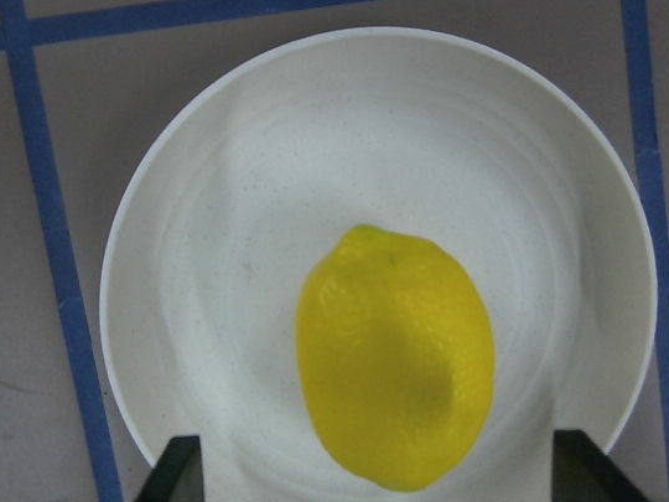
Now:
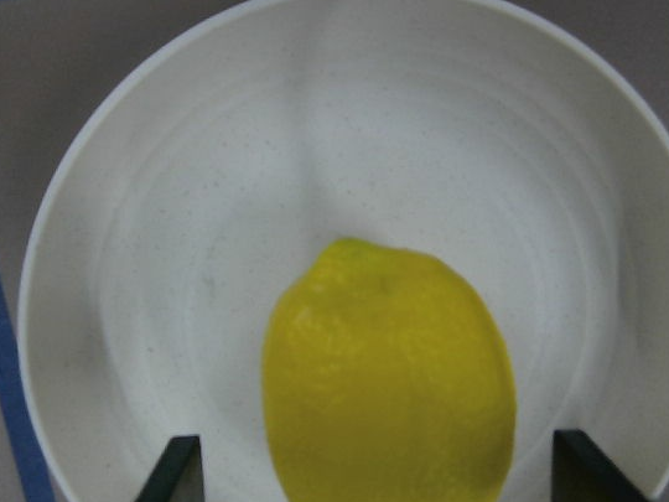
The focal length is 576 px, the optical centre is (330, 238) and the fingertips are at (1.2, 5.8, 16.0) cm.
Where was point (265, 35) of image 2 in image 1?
[297, 69]
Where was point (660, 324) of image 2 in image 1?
[614, 302]
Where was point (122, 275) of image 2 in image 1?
[177, 260]
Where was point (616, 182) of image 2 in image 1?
[575, 187]
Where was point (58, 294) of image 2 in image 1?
[130, 273]
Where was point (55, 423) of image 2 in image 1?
[124, 377]
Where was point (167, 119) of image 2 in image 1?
[219, 134]
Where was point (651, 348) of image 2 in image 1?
[607, 323]
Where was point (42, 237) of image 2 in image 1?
[121, 225]
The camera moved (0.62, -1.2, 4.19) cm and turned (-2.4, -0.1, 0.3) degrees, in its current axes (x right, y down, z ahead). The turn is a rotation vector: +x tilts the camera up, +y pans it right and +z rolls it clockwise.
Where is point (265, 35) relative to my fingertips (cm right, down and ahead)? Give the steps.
Match in image 1: (297, 69)
Lens distortion: small
Corrected for the turn = (297, 69) rotated by (2.4, 0.1, -0.3) degrees = (297, 43)
Parallax in x = 297 - 265 = 32 px
Pixels from centre = 297 - 330 = -33 px
Depth = (focal length × move right - pixels from centre × move ahead) / parallax = (576 × 0.62 - (-33) × 4.19) / 32 = (357.12 - (-138.27)) / 32 = 495.39 / 32 = 15.5 cm
Right of the camera = (x - centre x) × depth / focal length = (265 - 330) × 15.5 / 576 = -1.7 cm
Down from the camera = (y - centre y) × depth / focal length = (35 - 238) × 15.5 / 576 = -5.5 cm
From the fingertips = (right, down, depth) - fingertips = (-1.7, -5.5, 15.5) - (1.2, 5.8, 16.0) = (-2.9, -11.3, -0.5) cm
Would closing now pinch that exact spot? no
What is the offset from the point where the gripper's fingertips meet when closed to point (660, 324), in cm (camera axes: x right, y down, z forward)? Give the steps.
Match in image 1: (614, 302)
Lens distortion: small
Corrected for the turn = (614, 302) rotated by (2.4, 0.1, -0.3) degrees = (614, 276)
Parallax in y = 276 - 324 = -48 px
Pixels from centre = 276 - 238 = 38 px
Depth = (focal length × move down - pixels from centre × move ahead) / parallax = (576 × (-1.2) - 38 × 4.19) / (-48) = (-691.2 - 159.22) / (-48) = -850.42 / (-48) = 17.7 cm
Right of the camera = (x - centre x) × depth / focal length = (660 - 330) × 17.7 / 576 = 10.1 cm
Down from the camera = (y - centre y) × depth / focal length = (324 - 238) × 17.7 / 576 = 2.6 cm
From the fingertips = (right, down, depth) - fingertips = (10.1, 2.6, 17.7) - (1.2, 5.8, 16.0) = (8.9, -3.2, 1.7) cm
Would closing now pinch that exact spot? no
